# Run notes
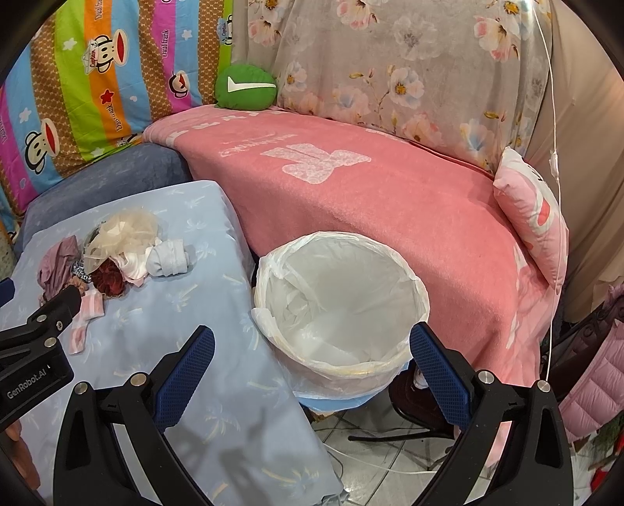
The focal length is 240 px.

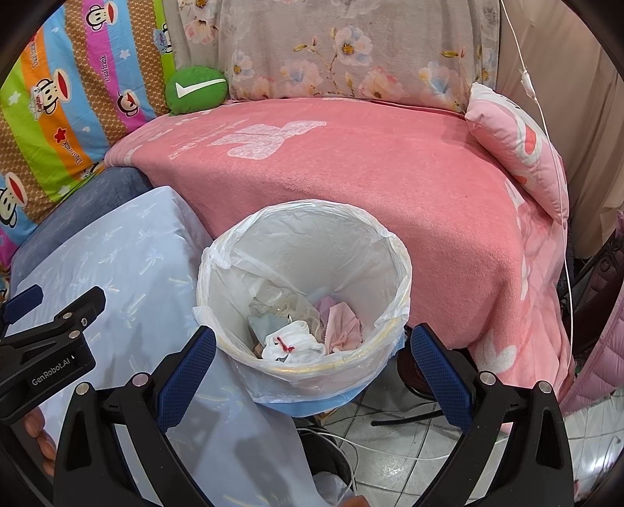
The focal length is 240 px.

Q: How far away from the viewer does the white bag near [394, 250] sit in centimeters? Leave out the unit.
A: 27.7
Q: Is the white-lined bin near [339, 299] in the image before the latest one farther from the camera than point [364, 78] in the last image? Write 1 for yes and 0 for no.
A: 0
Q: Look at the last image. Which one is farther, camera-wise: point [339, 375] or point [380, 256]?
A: point [380, 256]
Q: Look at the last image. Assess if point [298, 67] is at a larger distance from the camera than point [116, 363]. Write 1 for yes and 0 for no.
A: 1
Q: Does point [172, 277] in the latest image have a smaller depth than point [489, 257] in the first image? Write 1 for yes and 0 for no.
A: 1
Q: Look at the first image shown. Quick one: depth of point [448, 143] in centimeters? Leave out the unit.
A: 74.9
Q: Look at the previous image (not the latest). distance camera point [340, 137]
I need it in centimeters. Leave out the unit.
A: 76.4
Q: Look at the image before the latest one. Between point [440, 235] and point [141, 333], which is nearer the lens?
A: point [141, 333]
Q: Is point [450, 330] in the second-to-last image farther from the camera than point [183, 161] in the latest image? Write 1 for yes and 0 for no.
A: 0
